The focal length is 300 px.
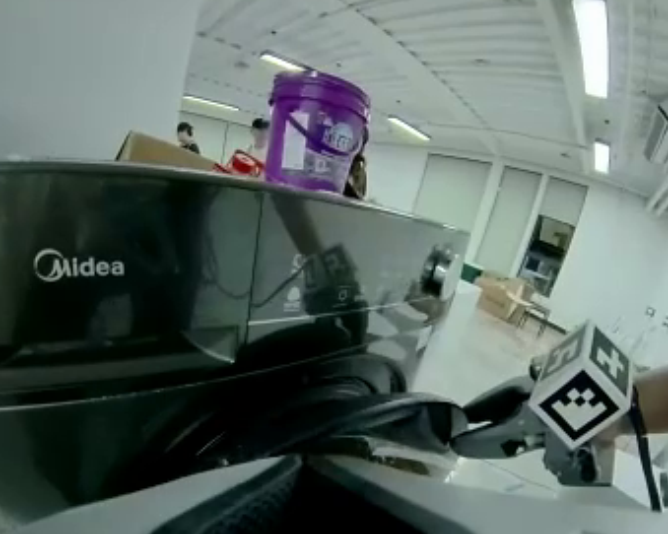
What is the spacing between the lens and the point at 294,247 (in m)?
0.204

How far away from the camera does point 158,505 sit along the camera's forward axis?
56 millimetres

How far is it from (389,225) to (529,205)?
5.948 meters

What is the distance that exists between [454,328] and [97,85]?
322.7 cm

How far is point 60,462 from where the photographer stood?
123 mm

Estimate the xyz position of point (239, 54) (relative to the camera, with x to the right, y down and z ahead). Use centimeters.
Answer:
(-112.2, -276.9, 337.9)

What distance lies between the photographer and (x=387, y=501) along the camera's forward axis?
6.5cm

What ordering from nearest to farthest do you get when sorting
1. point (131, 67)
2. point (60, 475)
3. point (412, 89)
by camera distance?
point (60, 475), point (131, 67), point (412, 89)

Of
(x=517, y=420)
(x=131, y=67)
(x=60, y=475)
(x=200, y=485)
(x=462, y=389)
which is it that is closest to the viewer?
(x=200, y=485)

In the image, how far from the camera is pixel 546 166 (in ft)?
15.677

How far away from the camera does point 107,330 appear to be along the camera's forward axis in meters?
0.134

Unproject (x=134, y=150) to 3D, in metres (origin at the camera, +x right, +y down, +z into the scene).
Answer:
(-0.640, -0.408, 0.847)

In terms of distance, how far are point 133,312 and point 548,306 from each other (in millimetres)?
5576

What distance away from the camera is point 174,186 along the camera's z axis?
0.142 meters

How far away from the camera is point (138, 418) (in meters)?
0.158

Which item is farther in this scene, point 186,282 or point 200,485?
point 186,282

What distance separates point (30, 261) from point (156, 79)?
1.569 metres

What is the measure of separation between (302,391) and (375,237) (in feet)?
0.498

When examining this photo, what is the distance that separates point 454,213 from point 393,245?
19.711 ft

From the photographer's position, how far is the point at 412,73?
11.141ft

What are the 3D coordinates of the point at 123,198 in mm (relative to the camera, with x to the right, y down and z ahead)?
(-102, -38, 127)

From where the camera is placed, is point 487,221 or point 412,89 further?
point 487,221

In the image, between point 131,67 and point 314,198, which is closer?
point 314,198
